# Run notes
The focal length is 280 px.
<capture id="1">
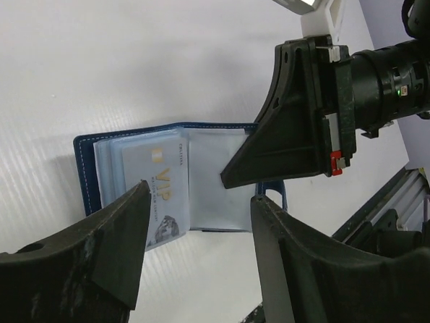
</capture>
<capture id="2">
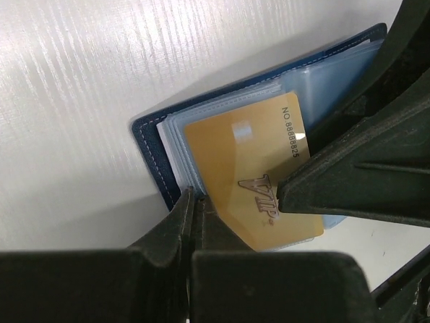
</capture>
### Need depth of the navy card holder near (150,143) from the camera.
The camera sees the navy card holder near (150,143) at a depth of 137 mm.

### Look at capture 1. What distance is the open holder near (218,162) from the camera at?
The open holder near (218,162) sits 237 mm from the camera.

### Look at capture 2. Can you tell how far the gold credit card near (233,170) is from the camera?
From the lens, the gold credit card near (233,170) is about 136 mm away.

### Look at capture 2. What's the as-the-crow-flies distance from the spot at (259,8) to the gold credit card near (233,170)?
From the spot at (259,8) to the gold credit card near (233,170) it is 88 mm.

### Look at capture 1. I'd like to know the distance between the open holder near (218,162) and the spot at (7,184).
Between the open holder near (218,162) and the spot at (7,184), the distance is 153 mm.

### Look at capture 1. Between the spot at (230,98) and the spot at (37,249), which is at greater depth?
In terms of distance to the camera, between the spot at (230,98) and the spot at (37,249) the larger belongs to the spot at (230,98).

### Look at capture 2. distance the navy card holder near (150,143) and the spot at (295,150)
The navy card holder near (150,143) and the spot at (295,150) sit about 70 mm from each other.

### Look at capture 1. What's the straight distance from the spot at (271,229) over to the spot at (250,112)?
Measured point to point, the spot at (271,229) and the spot at (250,112) are 267 mm apart.

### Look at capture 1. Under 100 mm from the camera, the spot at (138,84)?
No.

